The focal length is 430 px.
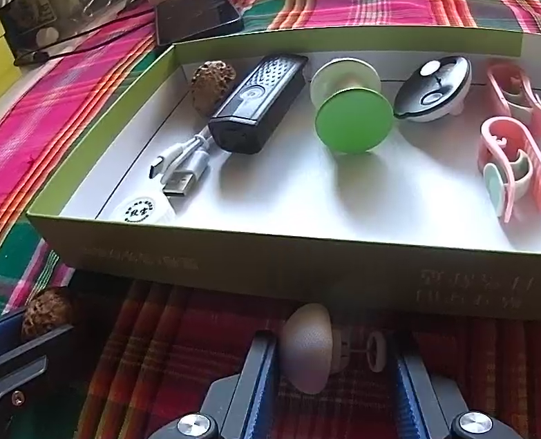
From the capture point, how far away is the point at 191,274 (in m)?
0.147

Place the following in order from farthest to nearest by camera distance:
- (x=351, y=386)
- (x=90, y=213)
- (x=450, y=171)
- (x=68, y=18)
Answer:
1. (x=68, y=18)
2. (x=90, y=213)
3. (x=450, y=171)
4. (x=351, y=386)

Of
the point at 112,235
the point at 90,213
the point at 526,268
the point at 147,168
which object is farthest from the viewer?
the point at 147,168

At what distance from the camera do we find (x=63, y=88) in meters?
0.349

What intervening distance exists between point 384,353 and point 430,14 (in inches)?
10.80

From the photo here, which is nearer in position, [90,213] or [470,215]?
[470,215]

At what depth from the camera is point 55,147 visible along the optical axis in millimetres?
274

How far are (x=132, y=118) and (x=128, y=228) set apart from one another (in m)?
0.104

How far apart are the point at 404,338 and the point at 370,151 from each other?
3.90 inches

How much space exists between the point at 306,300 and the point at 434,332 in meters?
0.043

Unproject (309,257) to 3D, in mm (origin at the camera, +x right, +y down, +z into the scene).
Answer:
(11, 11, 119)

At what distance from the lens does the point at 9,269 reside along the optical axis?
19.9 cm

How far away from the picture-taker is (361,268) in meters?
0.116

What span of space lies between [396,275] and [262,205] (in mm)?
78

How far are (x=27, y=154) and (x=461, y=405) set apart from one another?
315mm

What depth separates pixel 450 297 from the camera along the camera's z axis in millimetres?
115

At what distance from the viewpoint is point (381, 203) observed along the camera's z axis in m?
0.164

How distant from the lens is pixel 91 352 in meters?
0.151

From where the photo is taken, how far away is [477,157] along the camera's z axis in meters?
0.168

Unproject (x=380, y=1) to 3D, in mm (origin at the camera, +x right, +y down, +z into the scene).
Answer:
(85, -181, 309)

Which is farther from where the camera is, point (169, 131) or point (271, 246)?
point (169, 131)

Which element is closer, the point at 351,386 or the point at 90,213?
the point at 351,386

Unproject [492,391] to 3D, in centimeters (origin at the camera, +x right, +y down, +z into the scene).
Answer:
(6.4, 5.1, 10.5)
